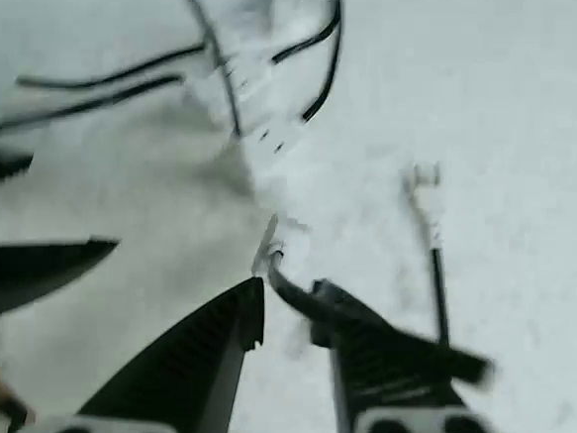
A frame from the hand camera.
measured depth of the loose plug @ <420, 179>	28.3 centimetres
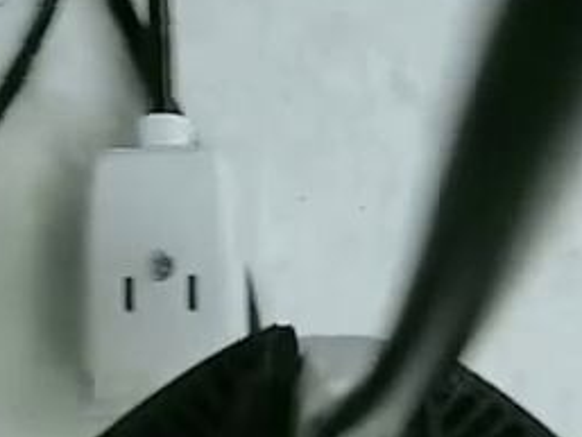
measured depth of the outlet @ <166, 275>	19.8 centimetres
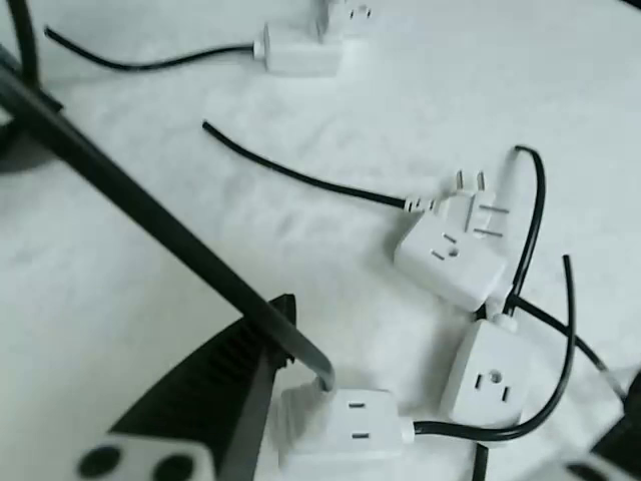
measured depth of the loose white two-prong plug @ <463, 193>	25.3 centimetres
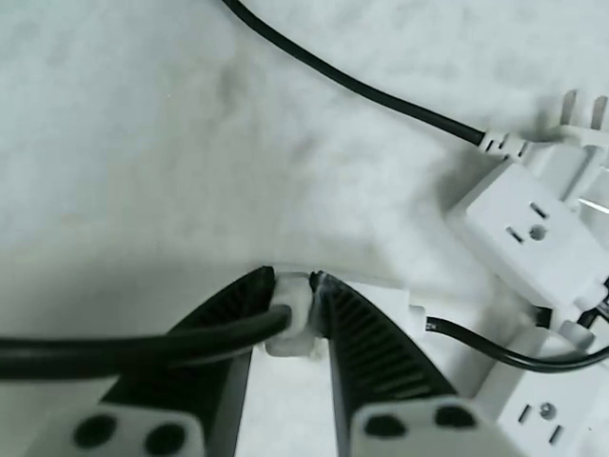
measured depth of the two-prong plug @ <290, 322>	11.9 centimetres
